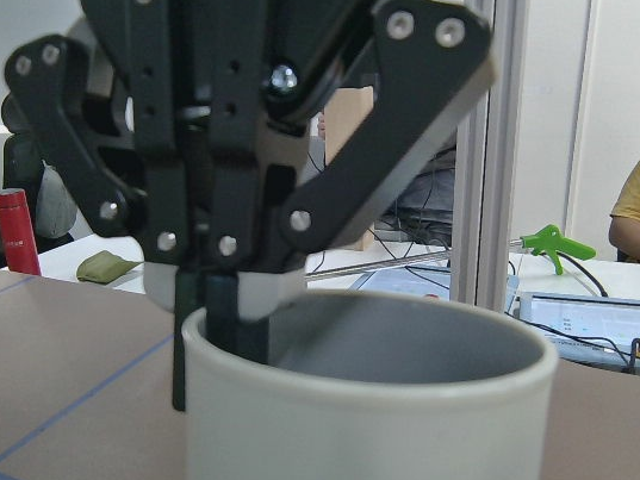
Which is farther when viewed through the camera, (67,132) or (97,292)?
(97,292)

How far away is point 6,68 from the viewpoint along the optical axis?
0.154 meters

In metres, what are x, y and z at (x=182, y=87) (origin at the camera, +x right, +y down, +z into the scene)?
(-0.035, -0.038, 0.139)

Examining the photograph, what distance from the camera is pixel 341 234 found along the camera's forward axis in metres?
0.135

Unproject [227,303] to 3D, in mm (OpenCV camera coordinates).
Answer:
(-25, 17, 148)

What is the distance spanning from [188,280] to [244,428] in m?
0.052

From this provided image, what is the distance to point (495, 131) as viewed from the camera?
594 millimetres

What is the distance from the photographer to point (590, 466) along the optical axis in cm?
49.8

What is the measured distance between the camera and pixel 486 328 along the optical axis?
5.88 inches

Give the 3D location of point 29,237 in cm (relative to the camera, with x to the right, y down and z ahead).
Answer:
(-65.2, -0.5, 121.1)

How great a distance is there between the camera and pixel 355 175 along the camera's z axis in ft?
0.423

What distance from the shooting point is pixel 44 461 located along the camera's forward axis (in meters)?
0.521

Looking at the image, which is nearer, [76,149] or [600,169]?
[76,149]

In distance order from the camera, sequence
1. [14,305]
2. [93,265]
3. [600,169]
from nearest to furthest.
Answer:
[14,305], [93,265], [600,169]

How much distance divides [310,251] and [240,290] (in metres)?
0.023

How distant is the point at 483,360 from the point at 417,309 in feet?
0.077

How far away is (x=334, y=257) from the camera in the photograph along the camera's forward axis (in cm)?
134.4

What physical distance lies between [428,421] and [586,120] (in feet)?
8.145

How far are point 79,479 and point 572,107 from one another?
231.5 centimetres

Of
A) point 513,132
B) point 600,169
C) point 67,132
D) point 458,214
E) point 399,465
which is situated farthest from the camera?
point 600,169

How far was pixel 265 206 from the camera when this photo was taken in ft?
0.465

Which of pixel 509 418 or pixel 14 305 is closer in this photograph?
pixel 509 418
